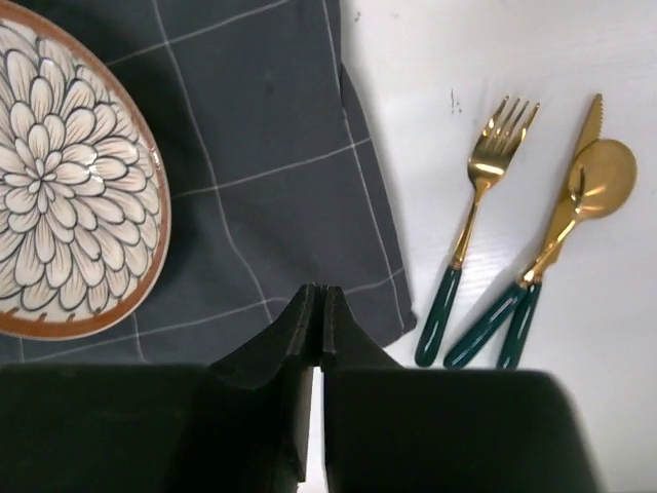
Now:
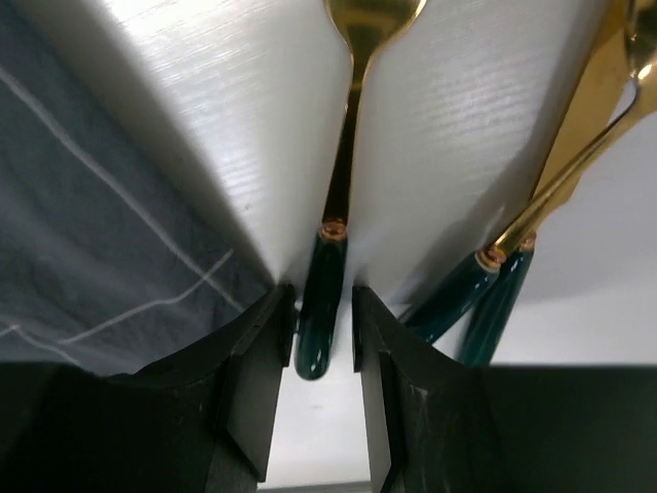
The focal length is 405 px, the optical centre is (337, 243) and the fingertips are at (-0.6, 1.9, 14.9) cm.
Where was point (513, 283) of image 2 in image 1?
[533, 300]
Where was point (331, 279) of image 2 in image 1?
[448, 289]
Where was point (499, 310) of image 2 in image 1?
[527, 313]
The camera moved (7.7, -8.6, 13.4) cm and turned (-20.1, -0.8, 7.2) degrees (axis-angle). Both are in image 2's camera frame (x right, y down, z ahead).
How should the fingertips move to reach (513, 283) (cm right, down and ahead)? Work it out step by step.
In image 1: (533, 300)
Lens distortion: small
Corrected for the turn = (533, 300) rotated by (20.1, 0.8, -7.2) degrees = (541, 130)
Shift in y = 130 − 283 = -153 px
Pixels from centre = 130 − 243 = -113 px
Depth = (focal length × move down − pixels from centre × move ahead) ÷ shift = (405 × (-8.6) − (-113) × 13.4) ÷ (-153) = (-3483 − (-1514.2)) ÷ (-153) = -1968.8 ÷ (-153) = 12.9 cm
Right of the camera = (x − centre x) × depth ÷ focal length = (513 − 337) × 12.9 ÷ 405 = 5.6 cm
Down from the camera = (y − centre y) × depth ÷ focal length = (283 − 243) × 12.9 ÷ 405 = 1.3 cm
Offset = (right, down, depth) − fingertips = (5.6, 1.3, 12.9) − (-0.6, 1.9, 14.9) = (6.2, -0.6, -2.0) cm
Between the fingers? no
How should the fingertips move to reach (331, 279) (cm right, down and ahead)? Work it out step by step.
In image 1: (448, 289)
Lens distortion: small
Corrected for the turn = (448, 289) rotated by (20.1, 0.8, -7.2) degrees = (453, 130)
Shift in y = 130 − 279 = -149 px
Pixels from centre = 130 − 243 = -113 px
Depth = (focal length × move down − pixels from centre × move ahead) ÷ shift = (405 × (-8.6) − (-113) × 13.4) ÷ (-149) = (-3483 − (-1514.2)) ÷ (-149) = -1968.8 ÷ (-149) = 13.2 cm
Right of the camera = (x − centre x) × depth ÷ focal length = (331 − 337) × 13.2 ÷ 405 = -0.2 cm
Down from the camera = (y − centre y) × depth ÷ focal length = (279 − 243) × 13.2 ÷ 405 = 1.2 cm
Offset = (right, down, depth) − fingertips = (-0.2, 1.2, 13.2) − (-0.6, 1.9, 14.9) = (0.4, -0.7, -1.7) cm
Between the fingers? maybe
